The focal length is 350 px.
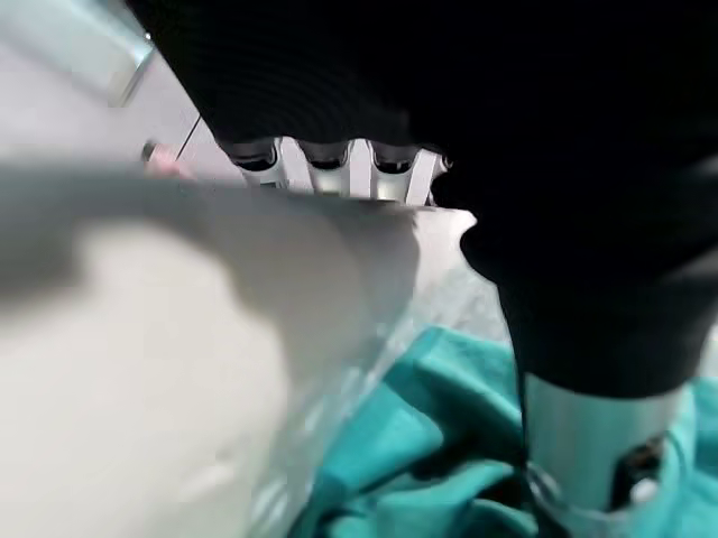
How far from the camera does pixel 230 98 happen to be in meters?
0.08

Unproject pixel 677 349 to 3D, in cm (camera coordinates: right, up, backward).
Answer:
(4.9, -0.9, -5.4)

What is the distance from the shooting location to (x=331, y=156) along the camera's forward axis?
0.12 meters

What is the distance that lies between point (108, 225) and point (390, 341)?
0.07 m

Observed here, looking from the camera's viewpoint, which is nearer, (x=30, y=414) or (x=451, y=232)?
(x=30, y=414)

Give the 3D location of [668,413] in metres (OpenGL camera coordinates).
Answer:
(0.053, -0.022, -0.061)

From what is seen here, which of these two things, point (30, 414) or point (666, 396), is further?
point (666, 396)

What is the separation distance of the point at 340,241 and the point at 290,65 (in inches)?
1.35

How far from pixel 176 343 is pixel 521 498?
96 millimetres

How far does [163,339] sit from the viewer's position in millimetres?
52

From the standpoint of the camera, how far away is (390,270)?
0.09 metres

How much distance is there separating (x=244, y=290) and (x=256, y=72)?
4.3cm

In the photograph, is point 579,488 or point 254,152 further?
point 254,152

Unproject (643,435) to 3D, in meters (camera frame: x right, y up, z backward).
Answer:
(0.050, -0.026, -0.062)

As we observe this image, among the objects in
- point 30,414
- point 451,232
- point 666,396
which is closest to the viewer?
point 30,414

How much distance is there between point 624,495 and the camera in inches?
2.67

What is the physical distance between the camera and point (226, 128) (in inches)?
3.57

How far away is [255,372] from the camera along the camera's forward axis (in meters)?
0.06

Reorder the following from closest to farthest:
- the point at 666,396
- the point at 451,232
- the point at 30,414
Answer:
the point at 30,414
the point at 666,396
the point at 451,232

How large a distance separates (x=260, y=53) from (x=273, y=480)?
78 mm

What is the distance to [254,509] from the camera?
61mm

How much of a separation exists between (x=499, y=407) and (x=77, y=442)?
0.10 m

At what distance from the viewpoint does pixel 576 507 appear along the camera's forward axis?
0.233 feet
